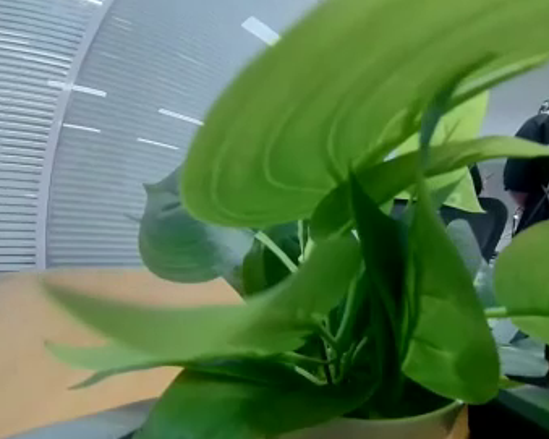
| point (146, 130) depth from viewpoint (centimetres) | 80.8 |
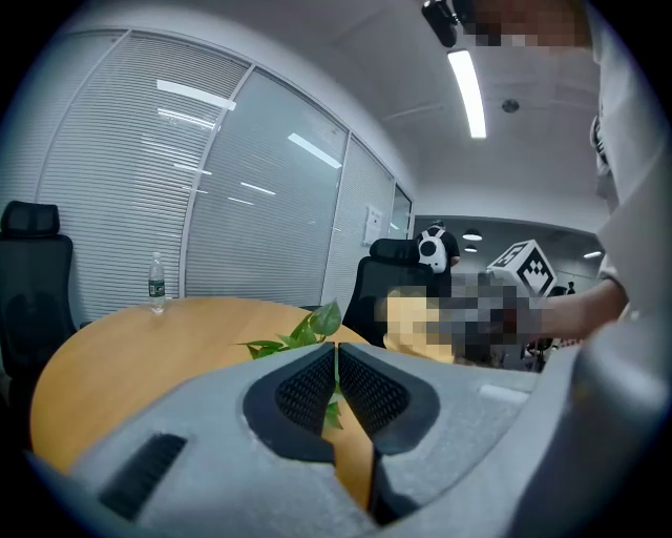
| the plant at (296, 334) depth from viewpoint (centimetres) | 24.2 |
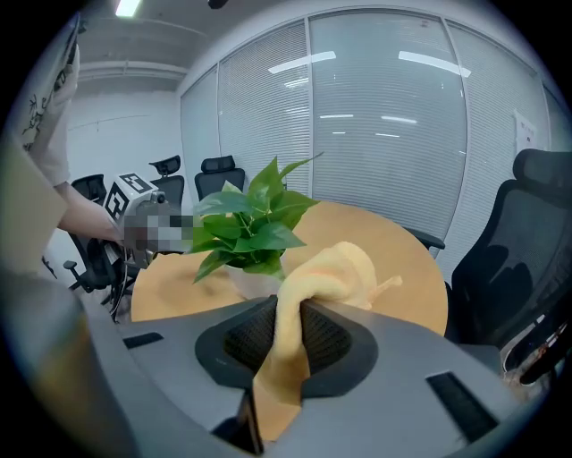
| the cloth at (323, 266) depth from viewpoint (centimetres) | 10.5 |
